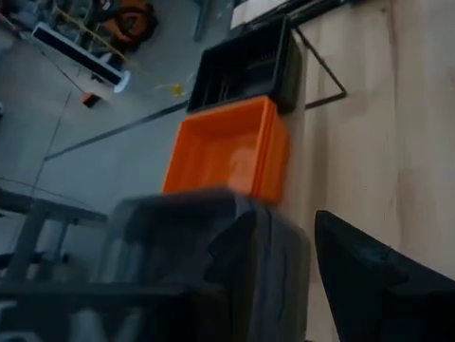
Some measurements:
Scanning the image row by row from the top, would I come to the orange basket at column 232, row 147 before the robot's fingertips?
Yes.
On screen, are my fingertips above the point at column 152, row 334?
Yes.
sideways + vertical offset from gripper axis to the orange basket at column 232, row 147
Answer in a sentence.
In gripper coordinates, pointing the fingers straight at the orange basket at column 232, row 147 calls for a shift of 5.4cm left and 5.8cm down.
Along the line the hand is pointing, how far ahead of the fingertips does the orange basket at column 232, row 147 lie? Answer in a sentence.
Along the tool axis, the orange basket at column 232, row 147 sits beyond the tool tip by 32.5cm.
